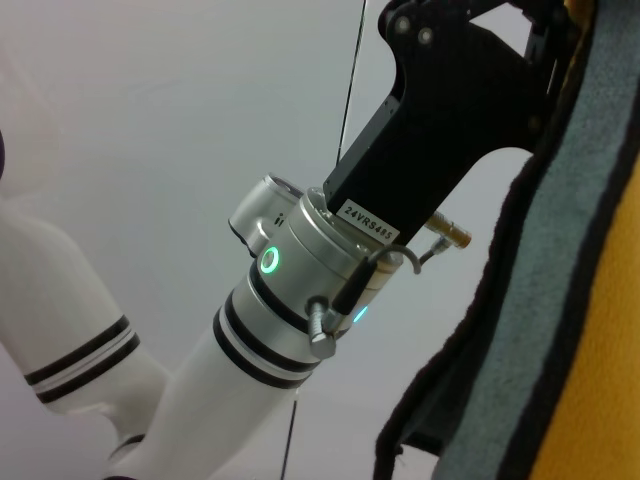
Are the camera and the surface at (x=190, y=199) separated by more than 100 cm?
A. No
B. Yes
A
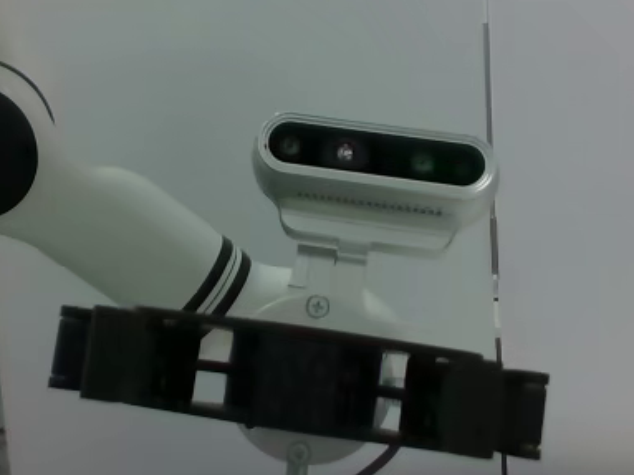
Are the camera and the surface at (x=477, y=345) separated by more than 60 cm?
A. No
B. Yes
B
